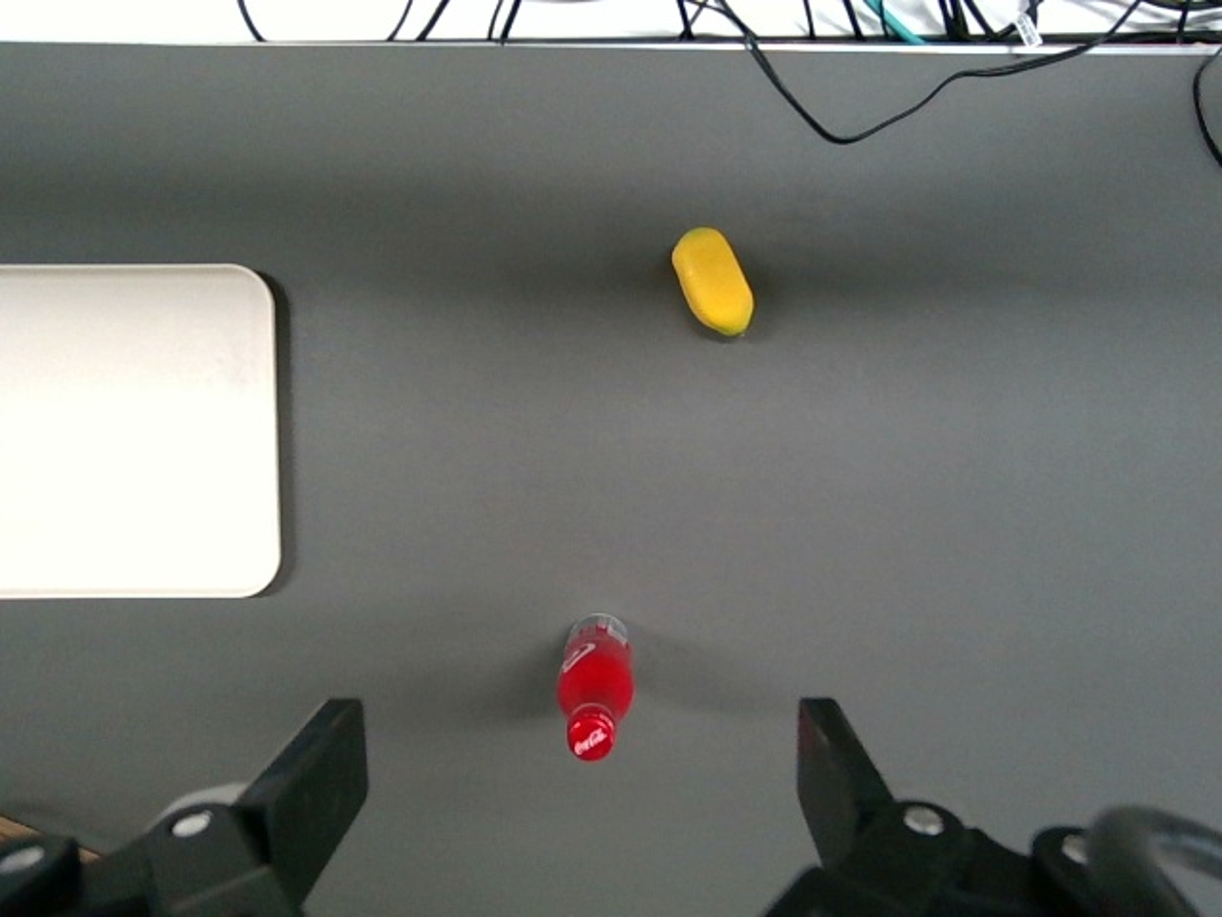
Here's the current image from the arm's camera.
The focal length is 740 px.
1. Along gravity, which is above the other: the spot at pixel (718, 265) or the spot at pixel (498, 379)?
the spot at pixel (718, 265)
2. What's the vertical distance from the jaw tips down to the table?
roughly 44.5 cm
